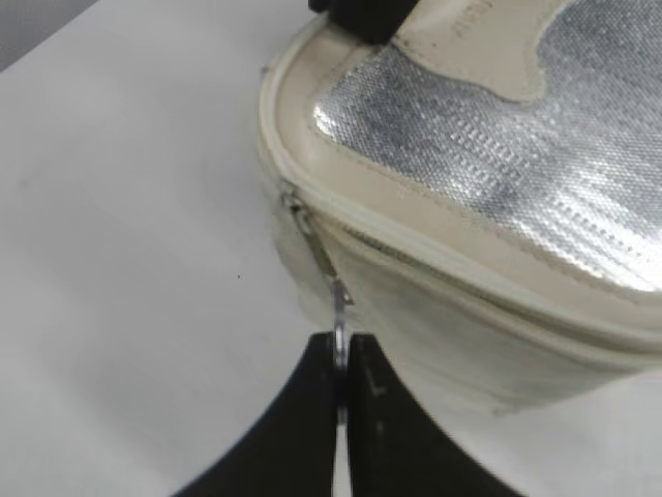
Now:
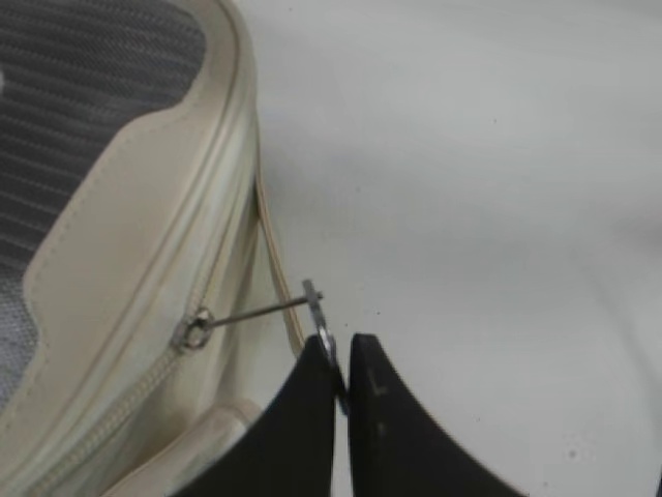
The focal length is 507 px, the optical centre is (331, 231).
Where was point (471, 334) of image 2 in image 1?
out of view
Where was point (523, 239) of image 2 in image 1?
out of view
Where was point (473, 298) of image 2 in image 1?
out of view
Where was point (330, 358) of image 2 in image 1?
on the gripper
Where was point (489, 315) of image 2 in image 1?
out of view
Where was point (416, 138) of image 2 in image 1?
out of view
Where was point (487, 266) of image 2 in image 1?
out of view
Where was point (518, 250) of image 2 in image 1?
out of view
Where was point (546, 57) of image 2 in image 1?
out of view
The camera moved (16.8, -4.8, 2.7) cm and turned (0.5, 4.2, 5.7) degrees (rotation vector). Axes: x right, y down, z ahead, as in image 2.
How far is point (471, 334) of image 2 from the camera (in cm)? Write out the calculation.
Same point in image 1: out of view, so can't triangulate
Estimated depth: about 24.3 cm
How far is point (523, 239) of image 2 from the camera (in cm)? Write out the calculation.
Same point in image 1: out of view, so can't triangulate
Estimated depth: about 26.5 cm
